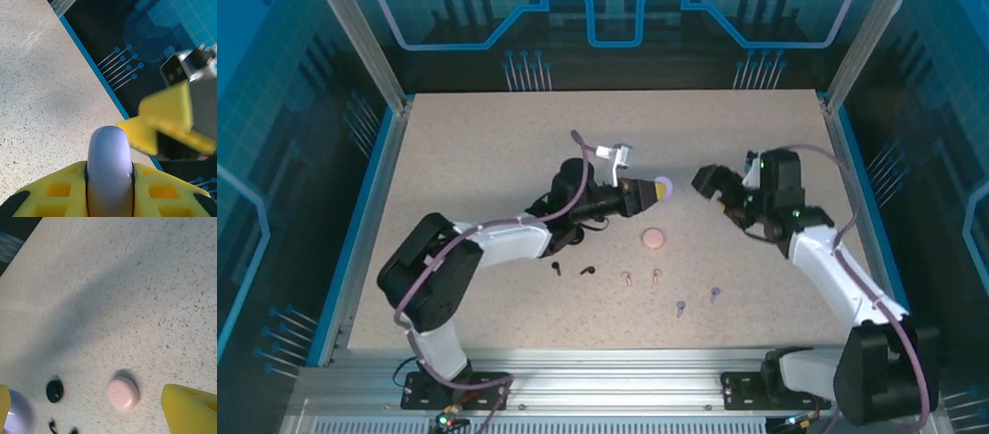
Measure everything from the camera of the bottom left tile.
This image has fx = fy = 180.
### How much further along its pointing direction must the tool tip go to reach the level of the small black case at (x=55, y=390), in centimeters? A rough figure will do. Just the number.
21

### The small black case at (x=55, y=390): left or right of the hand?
left

